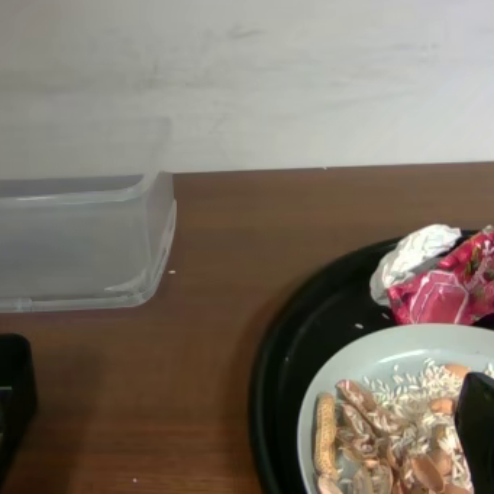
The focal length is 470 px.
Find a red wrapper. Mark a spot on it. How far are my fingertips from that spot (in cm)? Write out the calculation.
Where the fingertips would meet: at (228, 400), depth ≈ 9.5 cm
Red wrapper: at (461, 290), depth ≈ 35.3 cm
Ahead = object depth - fingertip depth = 35.3 - 9.5 = 25.8 cm
Right of the fingertips ≈ 17.3 cm
Down from the fingertips ≈ 0.9 cm
Total distance = √(ahead² + right² + down²) = √(25.8² + 17.3² + 0.9²) = 31.1 cm
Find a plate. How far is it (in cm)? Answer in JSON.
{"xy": [397, 348], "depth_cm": 31.1}
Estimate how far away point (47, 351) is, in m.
0.35
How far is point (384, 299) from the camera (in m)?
0.35
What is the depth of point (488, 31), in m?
0.52
